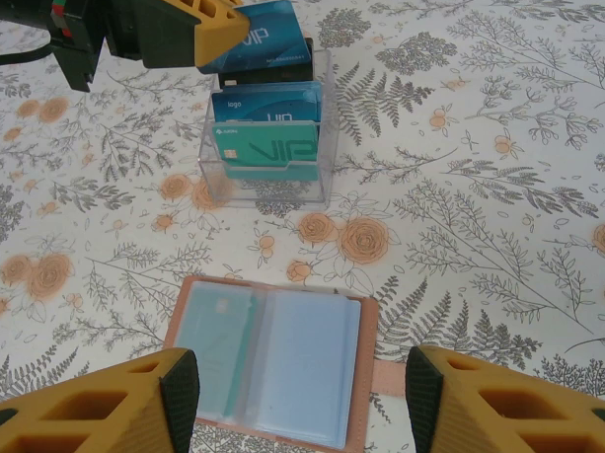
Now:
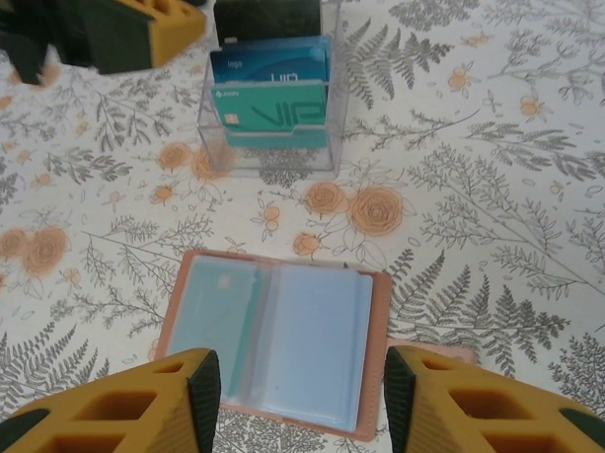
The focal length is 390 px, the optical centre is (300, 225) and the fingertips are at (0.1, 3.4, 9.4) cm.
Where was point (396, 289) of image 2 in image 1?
[382, 313]
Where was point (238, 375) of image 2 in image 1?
[234, 396]
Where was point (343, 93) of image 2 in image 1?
[334, 130]
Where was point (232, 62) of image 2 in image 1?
[232, 103]
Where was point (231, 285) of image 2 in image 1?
[228, 310]
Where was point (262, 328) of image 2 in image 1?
[257, 350]
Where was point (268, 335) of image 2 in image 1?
[263, 357]
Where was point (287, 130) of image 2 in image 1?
[282, 165]
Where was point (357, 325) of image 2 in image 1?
[346, 347]
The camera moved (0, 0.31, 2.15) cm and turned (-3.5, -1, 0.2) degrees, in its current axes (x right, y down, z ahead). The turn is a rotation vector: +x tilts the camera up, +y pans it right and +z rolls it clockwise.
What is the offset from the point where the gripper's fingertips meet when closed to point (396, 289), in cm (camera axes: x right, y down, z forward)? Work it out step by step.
Same point in image 1: (382, 313)
Lens distortion: small
Without the rotation = (382, 313) rotated by (3.5, 1, -0.2) degrees = (388, 288)
Parallax in x = 388 - 396 = -8 px, too small to triangulate
Depth ≈ 26.4 cm
Right of the camera = (x - centre x) * depth / focal length = (396 - 300) * 26.4 / 390 = 6.5 cm
Down from the camera = (y - centre y) * depth / focal length = (289 - 225) * 26.4 / 390 = 4.3 cm
From the fingertips = (right, down, depth) - fingertips = (6.5, 4.3, 26.4) - (0.1, 3.4, 9.4) = (6.4, 0.9, 17.0) cm
Between the fingers? no
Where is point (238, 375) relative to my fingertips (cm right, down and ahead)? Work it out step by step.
Same point in image 1: (234, 396)
Lens distortion: small
Without the rotation = (234, 396) rotated by (3.5, 1, -0.2) degrees = (243, 368)
Parallax in y = 368 - 375 = -7 px, too small to triangulate
Depth ≈ 25.9 cm
Right of the camera = (x - centre x) * depth / focal length = (238 - 300) * 25.9 / 390 = -4.1 cm
Down from the camera = (y - centre y) * depth / focal length = (375 - 225) * 25.9 / 390 = 10.0 cm
From the fingertips = (right, down, depth) - fingertips = (-4.1, 10.0, 25.9) - (0.1, 3.4, 9.4) = (-4.2, 6.6, 16.5) cm
Between the fingers? no
